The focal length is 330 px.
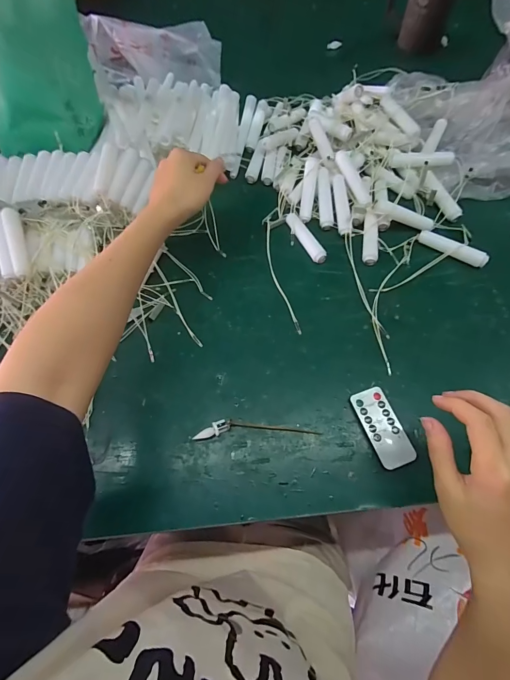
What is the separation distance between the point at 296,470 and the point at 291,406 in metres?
0.068

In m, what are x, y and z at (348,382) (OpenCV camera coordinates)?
(0.110, 0.050, 0.388)

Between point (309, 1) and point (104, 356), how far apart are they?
937 millimetres

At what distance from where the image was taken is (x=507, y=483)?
21.9cm

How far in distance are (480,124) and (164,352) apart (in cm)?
55.4

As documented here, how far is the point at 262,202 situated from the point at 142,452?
39.0 centimetres

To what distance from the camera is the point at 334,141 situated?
53.6cm

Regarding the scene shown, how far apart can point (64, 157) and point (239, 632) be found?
2.070 feet

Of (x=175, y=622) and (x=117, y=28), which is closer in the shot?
(x=175, y=622)

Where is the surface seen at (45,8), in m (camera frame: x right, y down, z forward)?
(-0.260, -0.411, 0.411)

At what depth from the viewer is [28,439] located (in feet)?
0.708

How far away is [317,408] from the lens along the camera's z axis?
37.9 cm

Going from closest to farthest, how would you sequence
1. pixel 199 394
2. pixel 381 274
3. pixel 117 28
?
pixel 199 394 < pixel 381 274 < pixel 117 28

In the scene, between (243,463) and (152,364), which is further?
(152,364)

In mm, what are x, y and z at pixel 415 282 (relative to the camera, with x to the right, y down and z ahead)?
(214, -77, 441)

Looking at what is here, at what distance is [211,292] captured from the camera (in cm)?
45.2

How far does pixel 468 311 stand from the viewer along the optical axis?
42.4cm

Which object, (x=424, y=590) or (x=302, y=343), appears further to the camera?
(x=424, y=590)

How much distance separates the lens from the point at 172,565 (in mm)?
550

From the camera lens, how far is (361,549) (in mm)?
725

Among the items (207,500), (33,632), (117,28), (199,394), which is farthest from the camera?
(117,28)

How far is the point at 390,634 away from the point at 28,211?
0.816 meters

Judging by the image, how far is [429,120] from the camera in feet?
1.732
